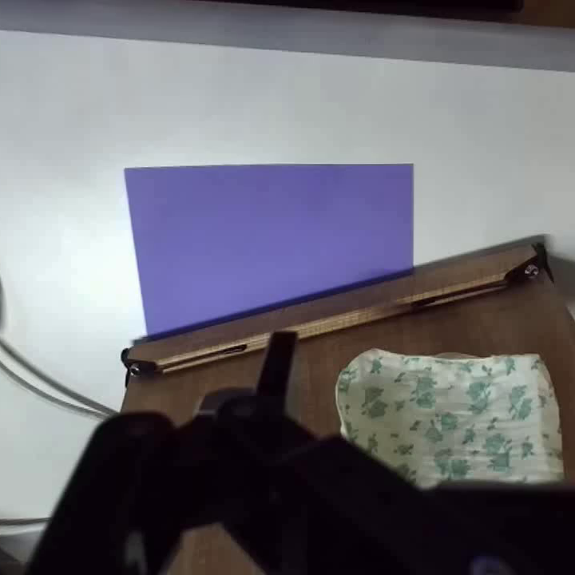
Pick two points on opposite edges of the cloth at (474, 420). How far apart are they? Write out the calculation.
Actual span ≈ 15.0 cm
Endpoints: (338, 416), (560, 423)
Span in pixels = √((560 - 338)² + (423 - 416)²) = 222 px
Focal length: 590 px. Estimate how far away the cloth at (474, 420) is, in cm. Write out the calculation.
Depth = focal length · actual span / span in pixels = 590 · 15.0 / 222 = 39.9 cm
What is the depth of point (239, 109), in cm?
50.2
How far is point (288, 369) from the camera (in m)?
0.134
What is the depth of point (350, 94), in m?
0.498
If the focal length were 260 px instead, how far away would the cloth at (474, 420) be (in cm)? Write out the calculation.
Depth = focal length · actual span / span in pixels = 260 · 15.0 / 222 = 17.6 cm
